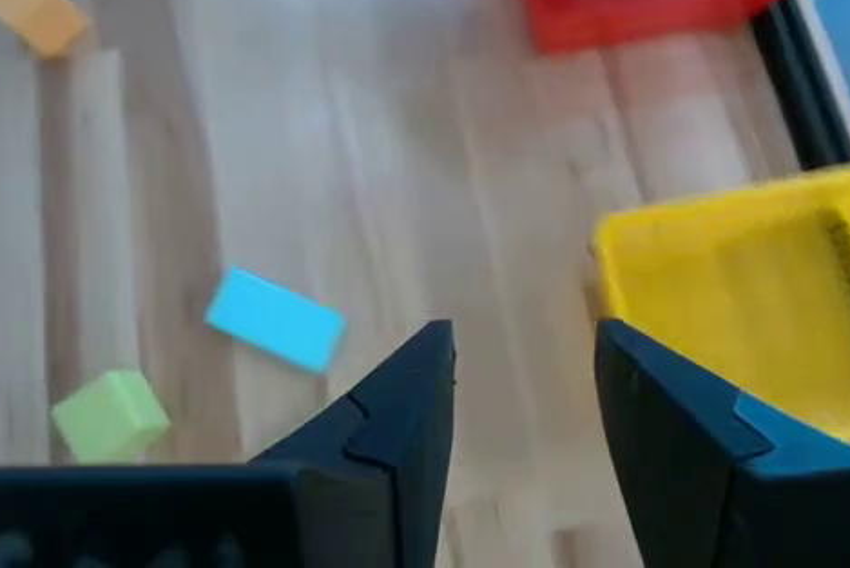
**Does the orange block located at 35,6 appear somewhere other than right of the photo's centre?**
Yes

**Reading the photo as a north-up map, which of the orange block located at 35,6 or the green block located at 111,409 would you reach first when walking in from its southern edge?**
The green block

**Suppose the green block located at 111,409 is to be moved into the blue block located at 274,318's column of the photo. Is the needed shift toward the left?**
No

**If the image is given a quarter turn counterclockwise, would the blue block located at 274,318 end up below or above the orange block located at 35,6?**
Above

